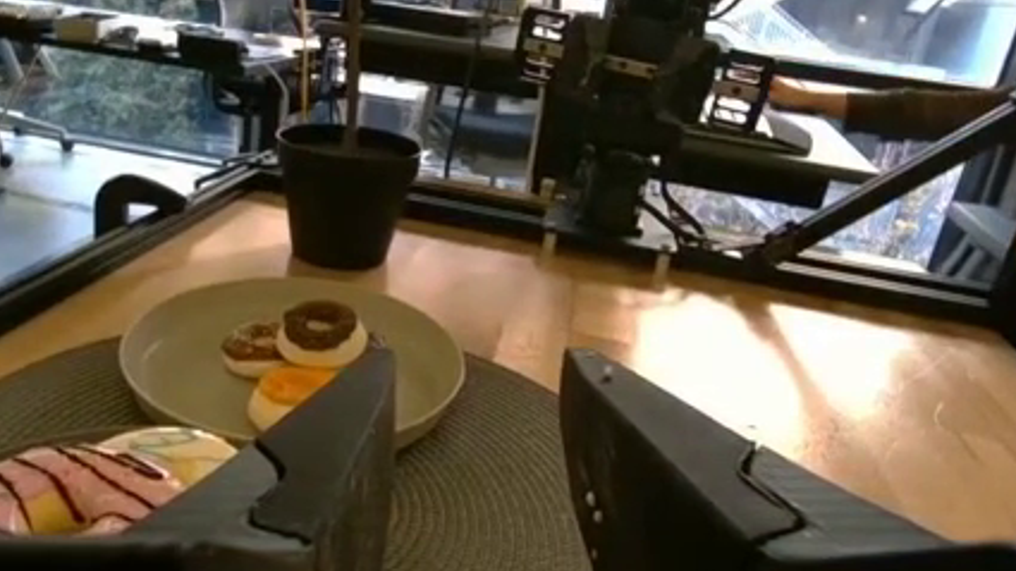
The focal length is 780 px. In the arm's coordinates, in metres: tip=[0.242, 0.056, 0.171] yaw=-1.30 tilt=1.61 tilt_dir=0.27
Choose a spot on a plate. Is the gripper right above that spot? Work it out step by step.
Plate: pixel (192, 395)
Spot straight below the gripper: below the image
Gap right in the image ≈ -0.109 m
Gap up in the image ≈ 0.280 m
Image right, in the arm's axes = (cos(yaw), sin(yaw)) = (cos(-1.30), sin(-1.30)) = (0.267, -0.964)
Image up, in the arm's axes = (-sin(yaw), cos(yaw)) = (0.964, 0.267)
Move = gap right × image right + gap up × image up = -0.109 × (0.267, -0.964) + 0.280 × (0.964, 0.267) = (0.241, 0.180) m
New position = tip + move = (0.242, 0.056) + (0.241, 0.180) = (0.483, 0.236) m
Length of the move = √(0.241² + 0.180²) = 0.301 m
Lined up (within 0.02 m)? 0.301 ≥ 0.02, so no
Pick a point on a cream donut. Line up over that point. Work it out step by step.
Cream donut: pixel (323, 338)
Spot straight below the gripper: below the image
Gap right in the image ≈ -0.043 m
Gap up in the image ≈ 0.295 m
Image right, in the arm's axes = (cos(yaw), sin(yaw)) = (cos(-1.30), sin(-1.30)) = (0.267, -0.964)
Image up, in the arm's axes = (-sin(yaw), cos(yaw)) = (0.964, 0.267)
Move = gap right × image right + gap up × image up = -0.043 × (0.267, -0.964) + 0.295 × (0.964, 0.267) = (0.273, 0.120) m
New position = tip + move = (0.242, 0.056) + (0.273, 0.120) = (0.515, 0.176) m
Length of the move = √(0.273² + 0.120²) = 0.298 m
Lined up before moving (within 0.02 m)? 0.298 ≥ 0.02, so no
